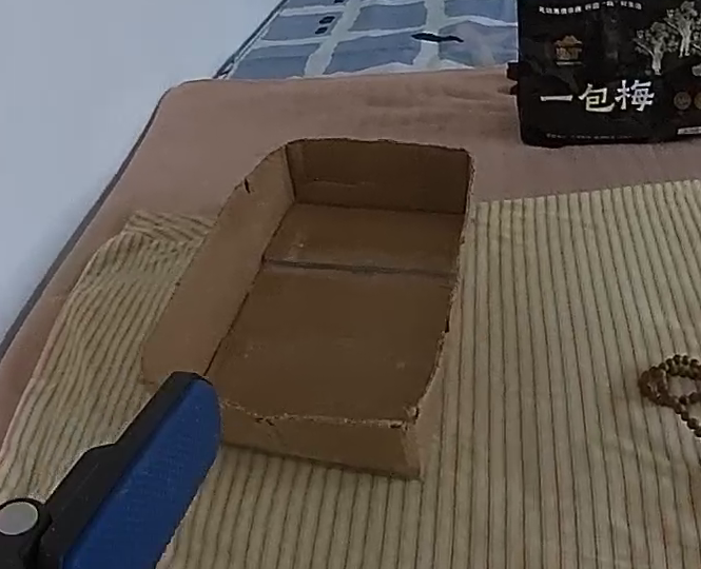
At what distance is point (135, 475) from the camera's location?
9.1 centimetres

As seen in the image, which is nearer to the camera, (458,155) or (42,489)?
(42,489)

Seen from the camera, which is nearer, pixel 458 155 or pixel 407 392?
pixel 407 392

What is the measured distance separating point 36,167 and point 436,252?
1.236 feet

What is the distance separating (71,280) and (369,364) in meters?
0.291

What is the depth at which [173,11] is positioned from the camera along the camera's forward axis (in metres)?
0.767

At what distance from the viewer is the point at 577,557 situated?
0.306 meters

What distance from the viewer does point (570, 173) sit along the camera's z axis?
556 mm

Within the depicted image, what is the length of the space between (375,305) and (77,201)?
34.9 centimetres

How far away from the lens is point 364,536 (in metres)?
0.342

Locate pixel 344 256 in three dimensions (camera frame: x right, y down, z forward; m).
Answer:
(-0.005, -0.021, 0.504)

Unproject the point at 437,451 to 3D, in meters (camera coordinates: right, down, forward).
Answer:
(0.048, 0.099, 0.373)

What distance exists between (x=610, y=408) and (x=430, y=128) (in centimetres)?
37.5

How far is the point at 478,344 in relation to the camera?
0.427 metres

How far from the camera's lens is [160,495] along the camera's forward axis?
98 mm

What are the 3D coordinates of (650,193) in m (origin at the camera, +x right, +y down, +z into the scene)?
(0.253, -0.074, 0.505)

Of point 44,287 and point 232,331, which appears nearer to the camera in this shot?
point 232,331

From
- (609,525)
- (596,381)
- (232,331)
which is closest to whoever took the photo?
(609,525)

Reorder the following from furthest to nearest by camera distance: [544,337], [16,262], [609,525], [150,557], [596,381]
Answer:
[16,262] → [544,337] → [596,381] → [609,525] → [150,557]

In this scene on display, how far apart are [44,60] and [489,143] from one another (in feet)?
1.452

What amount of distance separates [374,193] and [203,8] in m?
0.500

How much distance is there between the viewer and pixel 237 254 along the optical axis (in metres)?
0.482

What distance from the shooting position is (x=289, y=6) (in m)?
1.089
